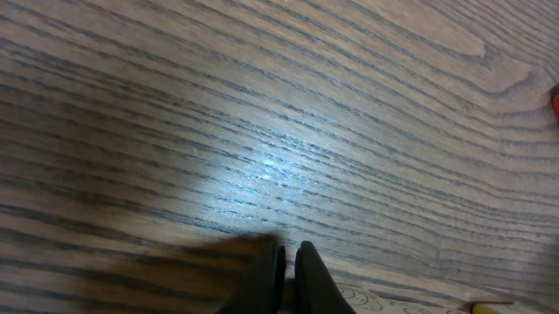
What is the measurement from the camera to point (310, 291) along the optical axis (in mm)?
62

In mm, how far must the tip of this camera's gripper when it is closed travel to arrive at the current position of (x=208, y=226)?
26

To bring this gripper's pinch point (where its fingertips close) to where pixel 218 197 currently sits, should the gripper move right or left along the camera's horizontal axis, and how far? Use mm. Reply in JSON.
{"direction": "left", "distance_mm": 21}

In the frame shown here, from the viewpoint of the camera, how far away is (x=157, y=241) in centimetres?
9.3

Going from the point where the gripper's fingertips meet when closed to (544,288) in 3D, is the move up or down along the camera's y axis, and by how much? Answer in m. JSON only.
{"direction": "down", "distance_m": 0.038}

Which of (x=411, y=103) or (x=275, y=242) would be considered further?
(x=411, y=103)

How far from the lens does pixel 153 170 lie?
9.3cm

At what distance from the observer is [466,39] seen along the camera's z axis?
14.3cm

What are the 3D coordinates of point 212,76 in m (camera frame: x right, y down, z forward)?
(-0.024, -0.029, 0.100)

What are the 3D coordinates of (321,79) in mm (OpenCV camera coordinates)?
(17, -31, 115)

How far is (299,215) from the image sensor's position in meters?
0.109

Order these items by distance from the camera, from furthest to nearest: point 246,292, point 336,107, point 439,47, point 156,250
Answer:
point 439,47 → point 336,107 → point 156,250 → point 246,292

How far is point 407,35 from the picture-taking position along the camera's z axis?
0.427ft

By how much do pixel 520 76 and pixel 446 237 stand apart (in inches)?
3.97

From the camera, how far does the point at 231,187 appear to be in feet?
0.331

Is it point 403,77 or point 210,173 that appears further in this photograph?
point 403,77

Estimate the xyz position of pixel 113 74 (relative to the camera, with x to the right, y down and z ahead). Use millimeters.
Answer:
(-53, -27, 90)

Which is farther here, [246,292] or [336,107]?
[336,107]

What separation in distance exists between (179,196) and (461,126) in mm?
134

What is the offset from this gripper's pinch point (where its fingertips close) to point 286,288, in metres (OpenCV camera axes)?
(0.003, 0.015, 0.010)

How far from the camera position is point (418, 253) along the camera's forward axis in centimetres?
12.7

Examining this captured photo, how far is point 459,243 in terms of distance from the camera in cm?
13.5

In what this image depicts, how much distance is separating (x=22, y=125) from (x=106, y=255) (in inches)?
1.80

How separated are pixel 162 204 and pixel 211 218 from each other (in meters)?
0.017

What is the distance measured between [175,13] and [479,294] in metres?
0.183

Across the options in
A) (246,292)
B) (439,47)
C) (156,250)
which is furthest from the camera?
(439,47)
